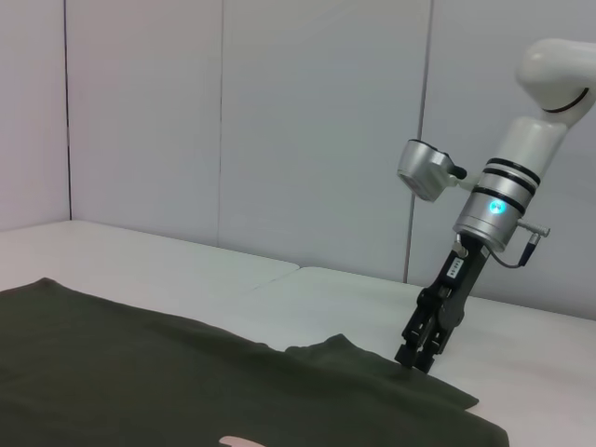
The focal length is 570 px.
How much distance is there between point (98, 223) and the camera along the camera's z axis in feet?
4.013

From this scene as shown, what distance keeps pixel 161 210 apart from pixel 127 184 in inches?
3.80

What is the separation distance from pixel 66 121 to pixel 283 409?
0.915m

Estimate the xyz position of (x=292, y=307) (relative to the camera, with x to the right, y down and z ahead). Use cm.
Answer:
(0.1, 11.2, 78.4)

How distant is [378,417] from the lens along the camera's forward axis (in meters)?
0.499

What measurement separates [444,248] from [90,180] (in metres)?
0.748

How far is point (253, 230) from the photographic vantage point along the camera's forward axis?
104.9cm

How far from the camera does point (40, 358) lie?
1.933 feet

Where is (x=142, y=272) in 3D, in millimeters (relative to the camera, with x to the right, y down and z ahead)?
(-238, 73, 906)

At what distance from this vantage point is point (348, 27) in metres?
0.902

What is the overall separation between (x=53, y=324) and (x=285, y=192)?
18.11 inches

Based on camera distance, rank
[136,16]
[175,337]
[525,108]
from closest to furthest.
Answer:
[175,337] < [525,108] < [136,16]

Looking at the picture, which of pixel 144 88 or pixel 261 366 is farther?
pixel 144 88

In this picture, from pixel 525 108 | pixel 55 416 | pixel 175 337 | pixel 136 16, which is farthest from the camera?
pixel 136 16

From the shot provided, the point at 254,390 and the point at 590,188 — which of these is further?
the point at 590,188

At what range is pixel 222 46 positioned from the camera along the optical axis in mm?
1014

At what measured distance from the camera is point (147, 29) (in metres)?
1.080

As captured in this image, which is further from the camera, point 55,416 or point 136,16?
point 136,16

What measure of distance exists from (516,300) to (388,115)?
34.1cm

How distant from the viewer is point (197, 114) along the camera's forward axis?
1.062 metres

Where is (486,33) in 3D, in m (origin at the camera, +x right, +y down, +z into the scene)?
(0.276, -0.274, 0.811)

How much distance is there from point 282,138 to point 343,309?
0.349 metres

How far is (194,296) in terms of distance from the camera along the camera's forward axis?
0.806 meters
